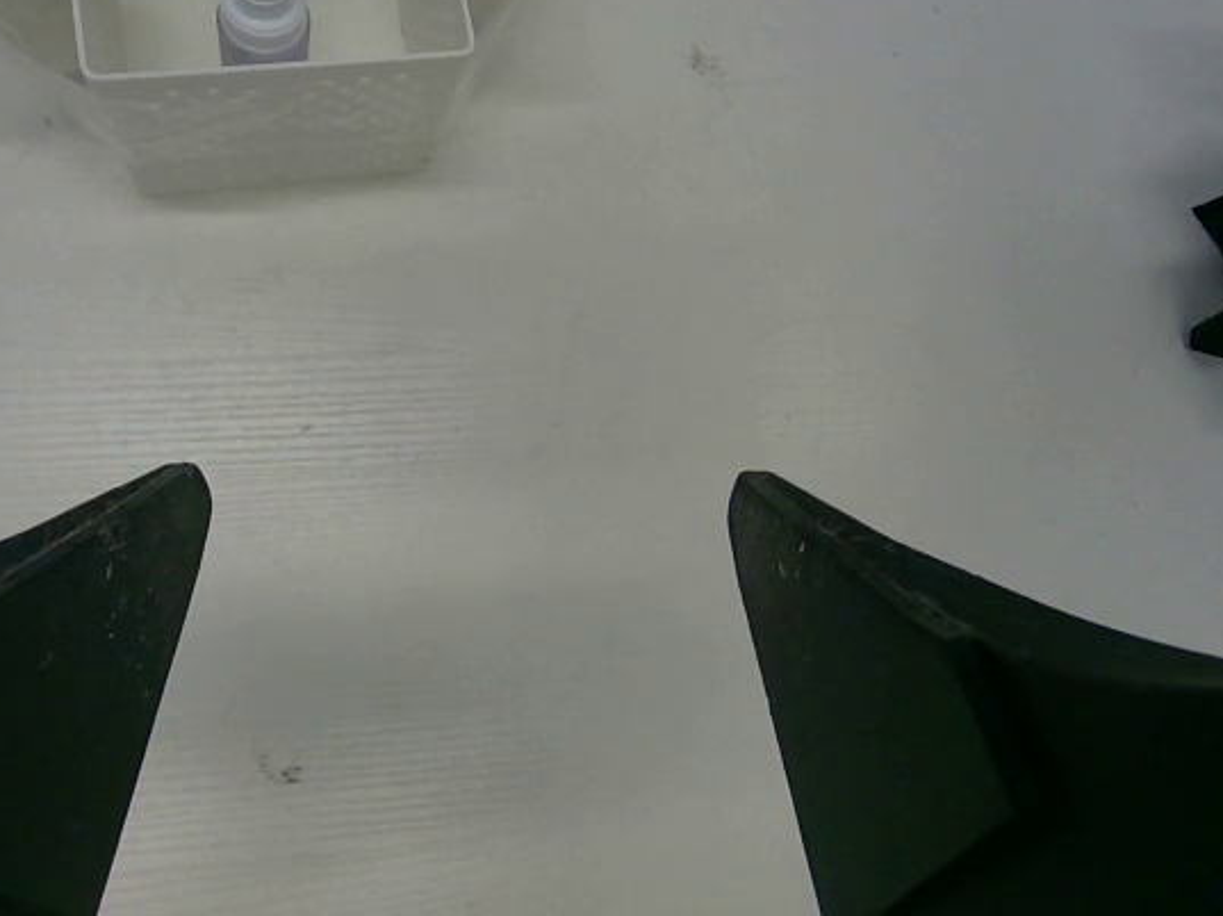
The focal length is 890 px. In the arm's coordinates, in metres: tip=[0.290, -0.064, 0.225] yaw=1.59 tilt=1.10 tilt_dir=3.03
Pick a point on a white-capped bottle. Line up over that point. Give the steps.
White-capped bottle: at (265, 26)
Going straight down, the gripper lands at: (356, 530)
Offset right in the picture ≈ -0.043 m
Offset up in the picture ≈ 0.153 m
Picture right, in the arm's axes = (cos(yaw), sin(yaw)) = (cos(1.59), sin(1.59)) = (-0.019, 1.000)
Picture up, in the arm's axes = (-sin(yaw), cos(yaw)) = (-1.000, -0.019)
Move = offset right × picture right + offset up × picture up = -0.043 × (-0.019, 1.000) + 0.153 × (-1.000, -0.019) = (-0.152, -0.046) m
Target = tip + move = (0.290, -0.064) + (-0.152, -0.046) = (0.138, -0.110) m
Distance to move = √((-0.152)² + (-0.046)²) = 0.159 m
Already lined up (within 0.02 m)? 0.159 ≥ 0.02, so no
